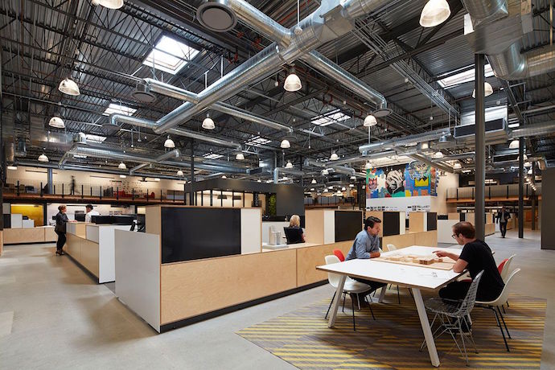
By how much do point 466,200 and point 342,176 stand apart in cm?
864

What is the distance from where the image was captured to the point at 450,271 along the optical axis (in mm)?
3299

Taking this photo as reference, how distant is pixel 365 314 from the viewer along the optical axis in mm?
3986

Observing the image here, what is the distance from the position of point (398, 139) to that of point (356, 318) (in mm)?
8966

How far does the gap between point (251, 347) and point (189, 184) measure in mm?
11537

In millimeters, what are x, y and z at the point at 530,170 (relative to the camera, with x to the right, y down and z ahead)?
(17061, -1004, 19250)

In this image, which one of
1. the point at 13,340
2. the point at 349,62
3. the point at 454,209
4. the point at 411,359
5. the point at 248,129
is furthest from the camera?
the point at 454,209

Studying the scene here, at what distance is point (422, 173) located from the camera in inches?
680

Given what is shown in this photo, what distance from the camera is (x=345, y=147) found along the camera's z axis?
16359 mm

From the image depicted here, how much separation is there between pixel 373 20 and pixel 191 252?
208 inches

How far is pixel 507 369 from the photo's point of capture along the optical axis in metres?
2.65

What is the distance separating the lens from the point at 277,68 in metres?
5.35

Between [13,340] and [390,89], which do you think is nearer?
[13,340]

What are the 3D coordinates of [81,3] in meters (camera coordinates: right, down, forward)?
(-3.64, -3.37, 5.31)

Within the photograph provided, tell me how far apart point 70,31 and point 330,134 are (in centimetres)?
1044

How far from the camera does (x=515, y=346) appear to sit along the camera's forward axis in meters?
3.09

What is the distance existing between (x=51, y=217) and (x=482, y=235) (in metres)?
21.6

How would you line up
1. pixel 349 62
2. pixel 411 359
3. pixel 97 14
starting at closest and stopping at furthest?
pixel 411 359, pixel 97 14, pixel 349 62

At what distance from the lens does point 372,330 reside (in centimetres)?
349

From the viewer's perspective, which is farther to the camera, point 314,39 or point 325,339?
point 314,39

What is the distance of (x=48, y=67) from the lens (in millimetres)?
7492

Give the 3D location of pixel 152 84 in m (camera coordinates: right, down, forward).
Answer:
(-2.70, -2.16, 6.16)

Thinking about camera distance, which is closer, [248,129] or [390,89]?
[390,89]
